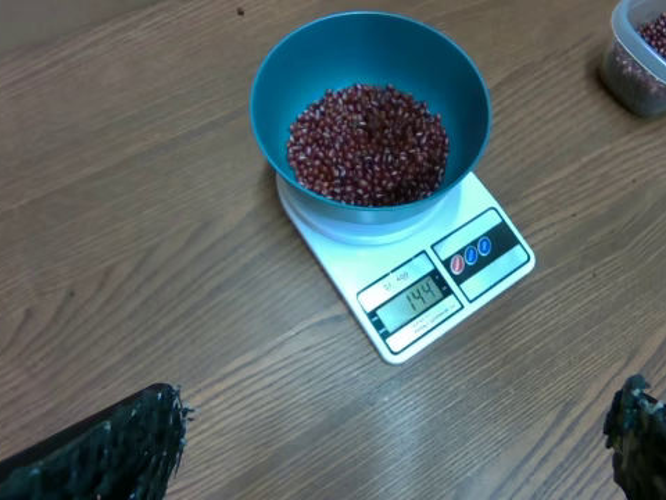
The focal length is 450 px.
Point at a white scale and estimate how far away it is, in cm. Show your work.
Position in the image: (418, 270)
Edges: (330, 277), (475, 176)
Size in pixels = √((475 − 330)² + (277 − 176)²) = 177 px
Actual size ≈ 15.0 cm
Distance = focal length × actual size ÷ size in pixels = 450 × 15.0 ÷ 177 = 38.1 cm
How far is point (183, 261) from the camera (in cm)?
36.1
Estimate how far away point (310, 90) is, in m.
0.36
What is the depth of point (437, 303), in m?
0.35
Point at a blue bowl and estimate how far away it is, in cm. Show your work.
Position in the image: (355, 47)
Edges: (295, 32), (446, 191)
Size in pixels = √((446 − 295)² + (191 − 32)²) = 219 px
Actual size ≈ 16.1 cm
Distance = focal length × actual size ÷ size in pixels = 450 × 16.1 ÷ 219 = 33.1 cm
